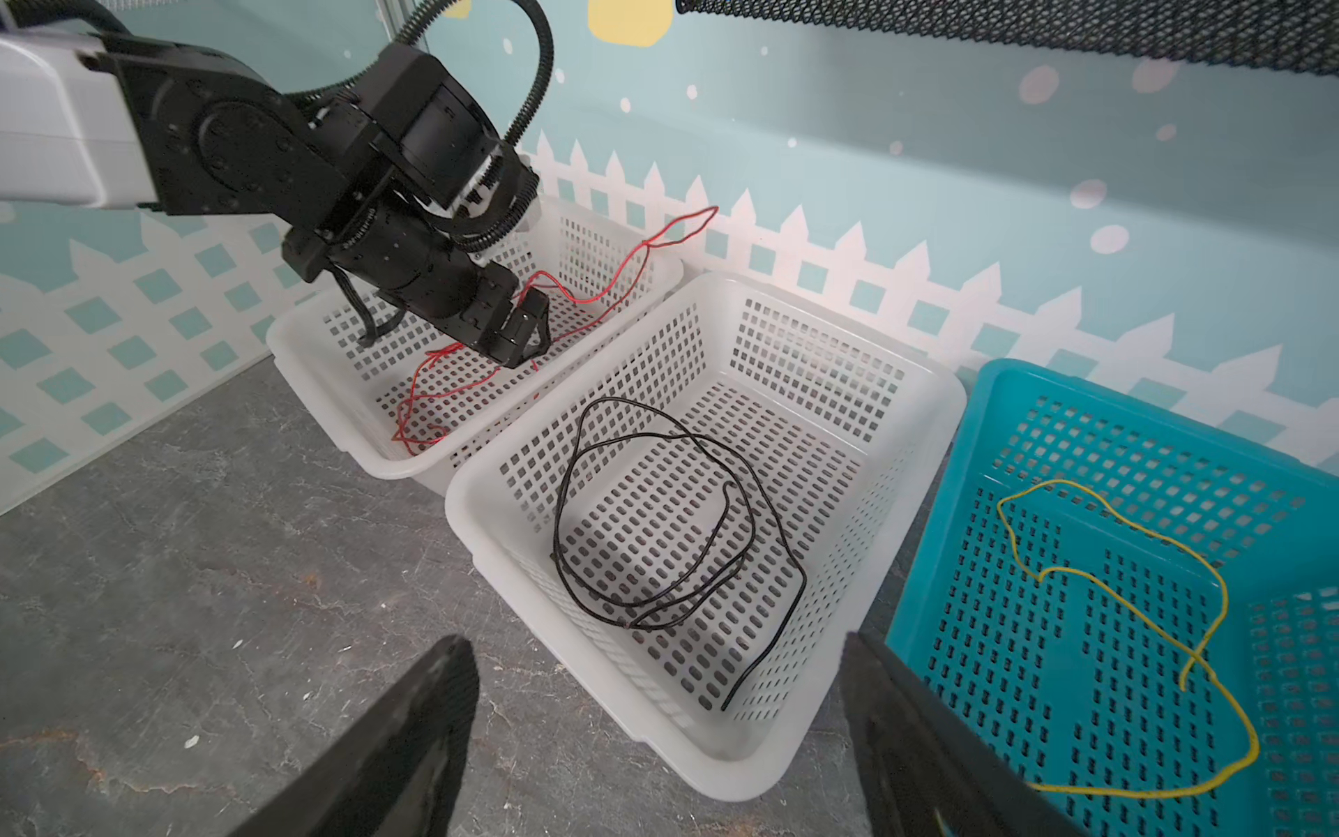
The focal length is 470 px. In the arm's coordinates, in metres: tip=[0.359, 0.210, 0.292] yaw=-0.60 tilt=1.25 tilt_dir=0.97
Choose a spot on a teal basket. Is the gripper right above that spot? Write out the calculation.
Teal basket: pixel (1043, 664)
Going straight down, the gripper lands at: (662, 835)
Error right in the image ≈ 0.283 m
Error up in the image ≈ 0.092 m
Image right, in the arm's axes = (cos(yaw), sin(yaw)) = (cos(-0.60), sin(-0.60)) = (0.825, -0.565)
Image up, in the arm's axes = (-sin(yaw), cos(yaw)) = (0.565, 0.825)
Move = error right × image right + error up × image up = 0.283 × (0.825, -0.565) + 0.092 × (0.565, 0.825) = (0.285, -0.084) m
Goal = tip + move = (0.359, 0.210) + (0.285, -0.084) = (0.644, 0.126) m
Distance to move = √(0.285² + (-0.084)²) = 0.297 m
Lined up (within 0.02 m)? 0.297 ≥ 0.02, so no
